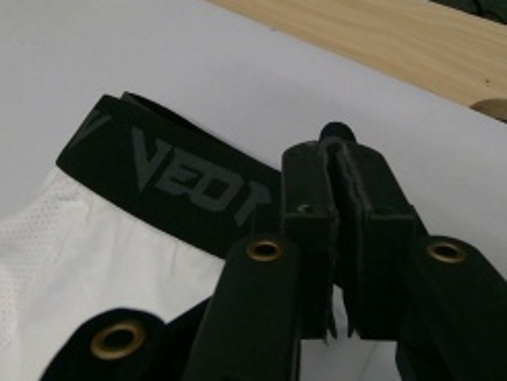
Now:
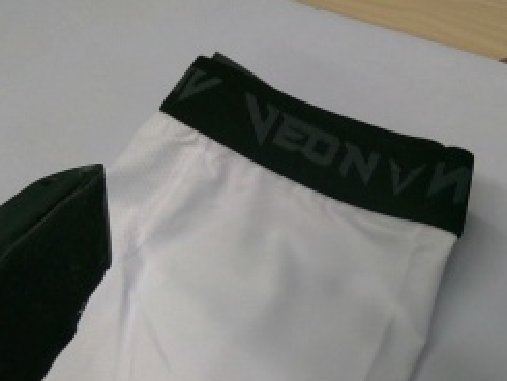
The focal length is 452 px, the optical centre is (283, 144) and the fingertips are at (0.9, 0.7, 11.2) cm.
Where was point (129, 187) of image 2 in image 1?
[6, 257]
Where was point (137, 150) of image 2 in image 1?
[19, 211]
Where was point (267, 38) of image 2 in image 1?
[212, 64]
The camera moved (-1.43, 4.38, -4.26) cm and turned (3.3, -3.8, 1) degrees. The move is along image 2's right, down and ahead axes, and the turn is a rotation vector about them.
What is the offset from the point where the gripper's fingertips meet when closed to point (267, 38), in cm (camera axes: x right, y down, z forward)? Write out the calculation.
In image 1: (212, 64)
Lens distortion: small
Without the rotation = (212, 64) rotated by (-3.3, 3.8, -1) degrees = (242, 92)
Shift in y = 92 - 38 = 54 px
Pixels from centre = 92 - 144 = -52 px
Depth = (focal length × move down - pixels from centre × move ahead) / shift = (452 × 4.38 - (-52) × (-4.26)) / 54 = (1979.76 - 221.52) / 54 = 1758.24 / 54 = 32.6 cm
Right of the camera = (x - centre x) × depth / focal length = (267 - 283) × 32.6 / 452 = -1.2 cm
Down from the camera = (y - centre y) × depth / focal length = (38 - 144) × 32.6 / 452 = -7.6 cm
Offset = (right, down, depth) - fingertips = (-1.2, -7.6, 32.6) - (0.9, 0.7, 11.2) = (-2.1, -8.3, 21.4) cm
Would closing now pinch that exact spot? no
